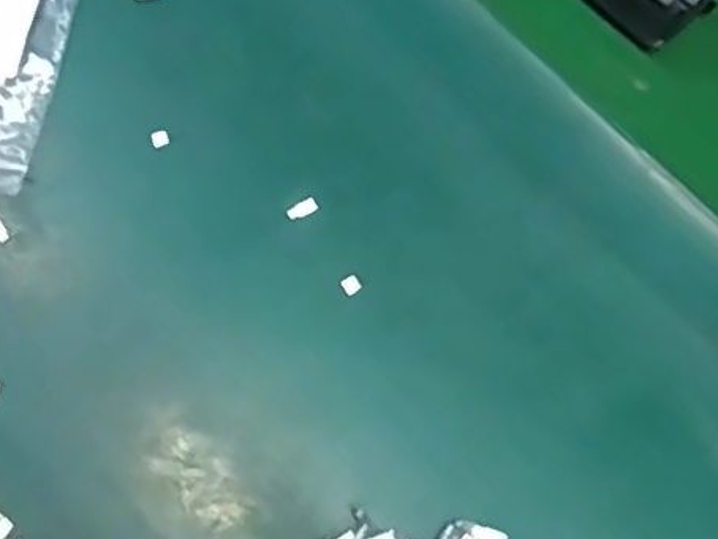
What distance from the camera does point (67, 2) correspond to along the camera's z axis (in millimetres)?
361

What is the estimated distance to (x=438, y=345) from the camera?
33.2cm

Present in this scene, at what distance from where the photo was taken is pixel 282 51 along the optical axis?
1.202 ft

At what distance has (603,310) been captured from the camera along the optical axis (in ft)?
1.101

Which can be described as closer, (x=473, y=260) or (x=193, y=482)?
(x=193, y=482)

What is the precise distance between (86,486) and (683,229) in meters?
0.232

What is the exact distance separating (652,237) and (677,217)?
12 mm

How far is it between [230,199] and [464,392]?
11.3cm

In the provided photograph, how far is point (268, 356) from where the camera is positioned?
32.8cm

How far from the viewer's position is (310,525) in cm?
30.6

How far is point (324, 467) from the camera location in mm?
315

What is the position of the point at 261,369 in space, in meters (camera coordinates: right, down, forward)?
(-0.035, 0.036, 0.327)

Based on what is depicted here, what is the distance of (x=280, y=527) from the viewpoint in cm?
30.6

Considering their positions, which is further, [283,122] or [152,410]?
[283,122]

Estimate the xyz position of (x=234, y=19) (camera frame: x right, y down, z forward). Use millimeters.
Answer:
(-51, -103, 369)

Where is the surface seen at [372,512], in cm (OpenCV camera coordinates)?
(0.4, 8.2, 30.9)

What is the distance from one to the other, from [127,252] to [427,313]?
0.114 metres

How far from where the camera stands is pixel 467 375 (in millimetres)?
329

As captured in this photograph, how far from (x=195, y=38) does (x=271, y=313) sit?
12.0 centimetres

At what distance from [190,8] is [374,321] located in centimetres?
15.1

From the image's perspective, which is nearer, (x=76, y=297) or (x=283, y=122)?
(x=76, y=297)
